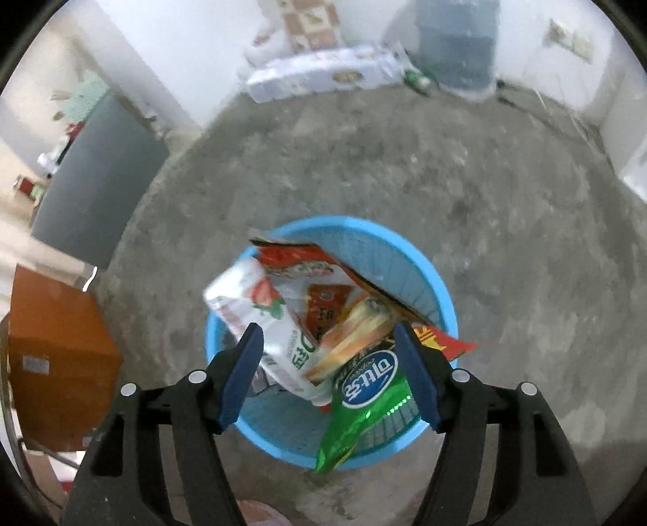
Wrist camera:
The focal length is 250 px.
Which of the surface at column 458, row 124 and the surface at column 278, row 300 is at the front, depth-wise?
surface at column 278, row 300
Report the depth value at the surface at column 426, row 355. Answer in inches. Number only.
3.4
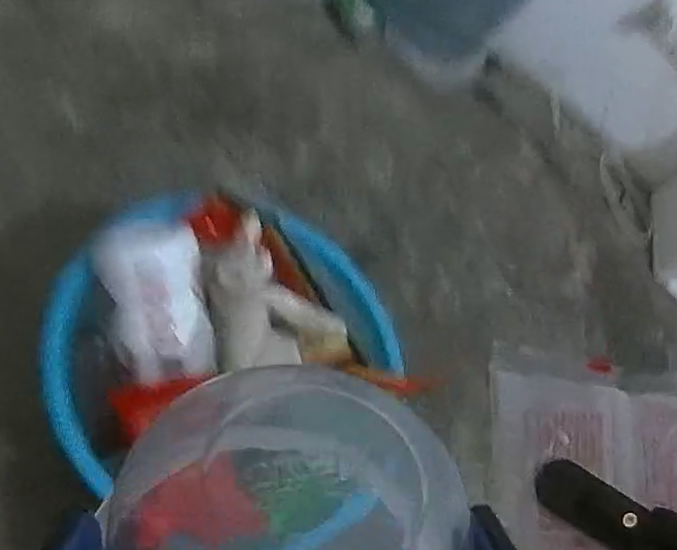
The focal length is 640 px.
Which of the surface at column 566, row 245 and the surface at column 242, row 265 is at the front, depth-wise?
surface at column 242, row 265
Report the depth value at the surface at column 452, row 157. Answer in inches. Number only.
37.6
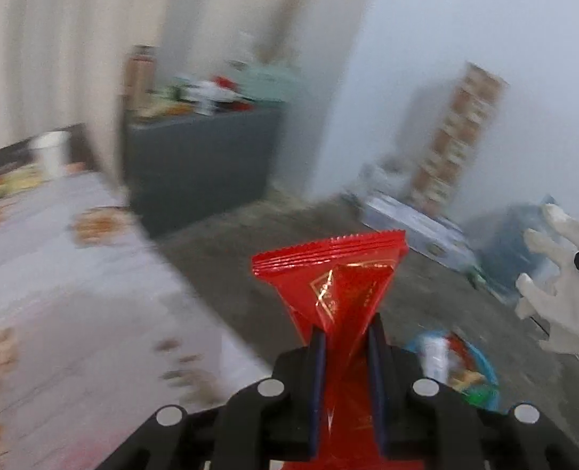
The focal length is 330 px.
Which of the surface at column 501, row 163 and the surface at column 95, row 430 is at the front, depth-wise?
surface at column 95, row 430
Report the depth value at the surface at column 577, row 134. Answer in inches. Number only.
35.7
